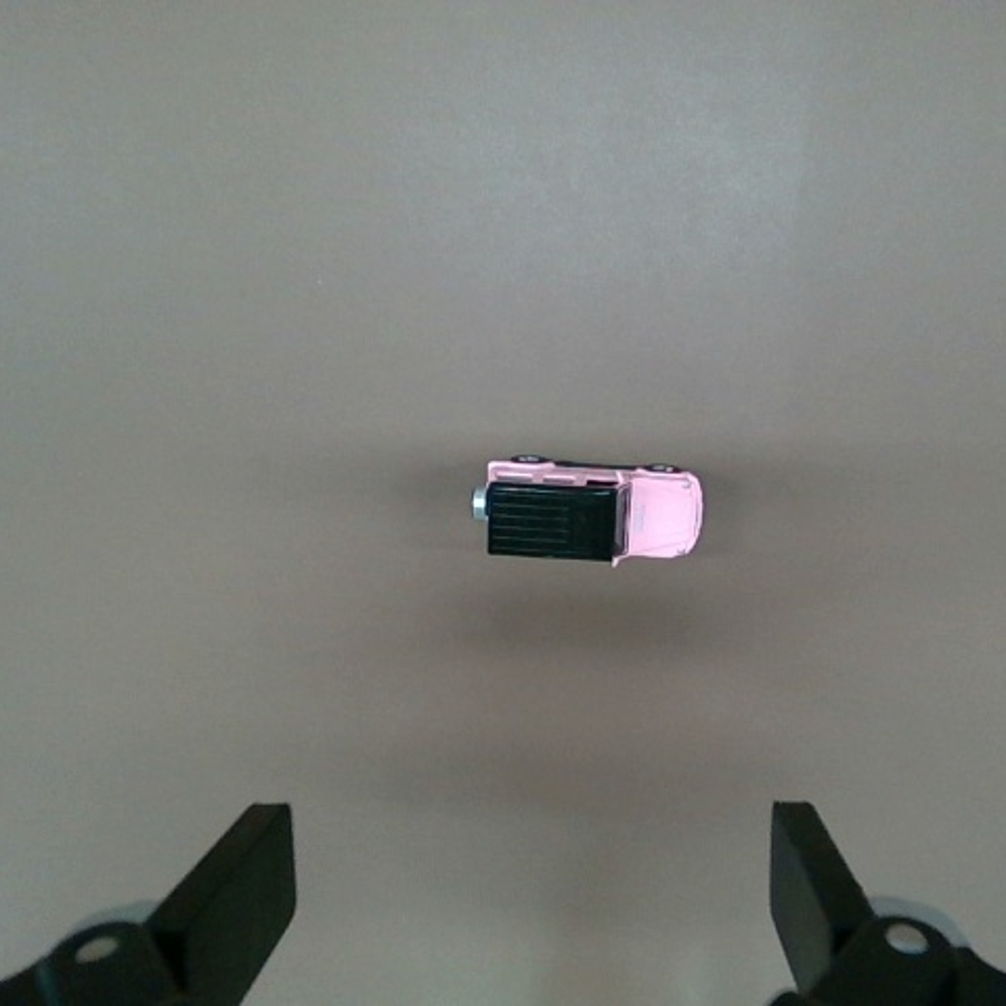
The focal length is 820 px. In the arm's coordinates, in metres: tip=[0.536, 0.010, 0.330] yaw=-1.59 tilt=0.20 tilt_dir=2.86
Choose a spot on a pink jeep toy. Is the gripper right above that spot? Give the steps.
Pink jeep toy: pixel (543, 508)
Spot straight below the gripper: (592, 485)
Error right in the image ≈ -0.025 m
Error up in the image ≈ -0.010 m
Image right, in the arm's axes = (cos(yaw), sin(yaw)) = (cos(-1.59), sin(-1.59)) = (-0.019, -1.000)
Image up, in the arm's axes = (-sin(yaw), cos(yaw)) = (1.000, -0.019)
Move = error right × image right + error up × image up = -0.025 × (-0.019, -1.000) + (-0.010) × (1.000, -0.019) = (-0.010, 0.025) m
New position = tip + move = (0.536, 0.010) + (-0.010, 0.025) = (0.526, 0.035) m
Length of the move = √((-0.010)² + 0.025²) = 0.027 m
Lined up (within 0.02 m)? 0.027 ≥ 0.02, so no
